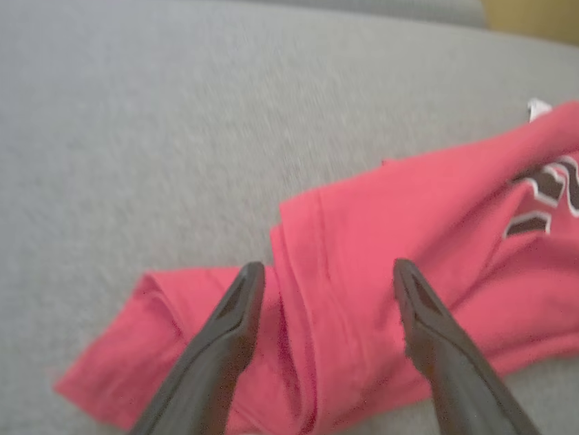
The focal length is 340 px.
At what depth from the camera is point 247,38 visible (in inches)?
10.29

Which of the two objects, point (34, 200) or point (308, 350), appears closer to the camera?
point (308, 350)

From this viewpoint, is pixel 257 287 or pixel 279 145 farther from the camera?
pixel 279 145

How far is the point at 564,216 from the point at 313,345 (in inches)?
6.26

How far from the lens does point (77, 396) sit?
10.8 cm

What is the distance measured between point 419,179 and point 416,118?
0.08 m

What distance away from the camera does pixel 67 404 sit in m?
0.11

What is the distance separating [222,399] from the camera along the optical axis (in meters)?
0.07

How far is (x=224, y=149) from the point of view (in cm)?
18.2

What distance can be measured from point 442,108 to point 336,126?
8.5 centimetres

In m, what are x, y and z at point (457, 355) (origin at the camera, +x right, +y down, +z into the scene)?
(0.036, 0.030, 0.067)

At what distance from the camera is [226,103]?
20.6cm

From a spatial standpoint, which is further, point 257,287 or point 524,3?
point 524,3

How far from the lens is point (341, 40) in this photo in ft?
0.92

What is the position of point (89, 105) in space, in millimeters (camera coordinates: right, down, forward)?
(-106, -60, 194)

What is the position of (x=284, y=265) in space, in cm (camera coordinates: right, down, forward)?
(-0.1, 1.7, 12.0)

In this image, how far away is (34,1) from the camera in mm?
275

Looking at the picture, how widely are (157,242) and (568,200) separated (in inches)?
8.24

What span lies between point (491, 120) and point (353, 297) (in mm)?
192

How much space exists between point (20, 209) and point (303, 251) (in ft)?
0.40

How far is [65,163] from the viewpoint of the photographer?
16.7cm

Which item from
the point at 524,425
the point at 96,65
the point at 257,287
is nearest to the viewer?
the point at 524,425

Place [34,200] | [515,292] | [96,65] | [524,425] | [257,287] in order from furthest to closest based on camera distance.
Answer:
[96,65]
[34,200]
[515,292]
[257,287]
[524,425]
